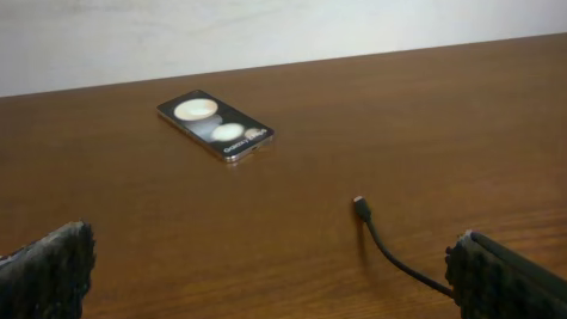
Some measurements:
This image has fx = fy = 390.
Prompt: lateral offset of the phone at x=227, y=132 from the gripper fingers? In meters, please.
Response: left: 0.061 meters

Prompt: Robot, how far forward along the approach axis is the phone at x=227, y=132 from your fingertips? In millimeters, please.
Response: 325 millimeters

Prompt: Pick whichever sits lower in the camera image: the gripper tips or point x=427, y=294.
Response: point x=427, y=294

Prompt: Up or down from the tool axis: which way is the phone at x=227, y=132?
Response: down

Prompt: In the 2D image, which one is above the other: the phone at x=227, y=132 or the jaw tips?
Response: the phone at x=227, y=132

